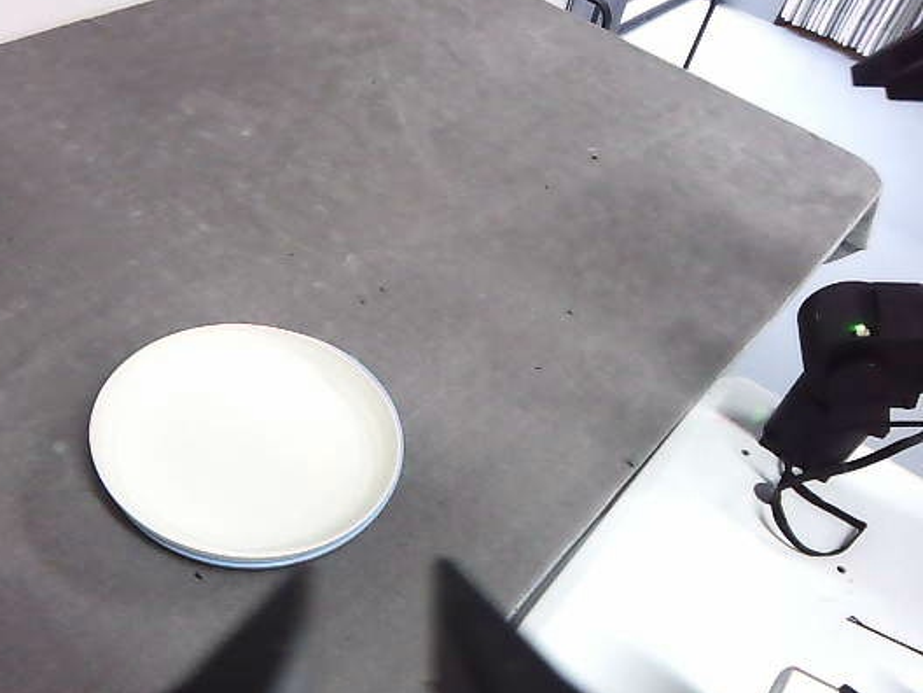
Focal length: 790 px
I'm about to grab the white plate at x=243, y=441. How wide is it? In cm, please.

20.7 cm

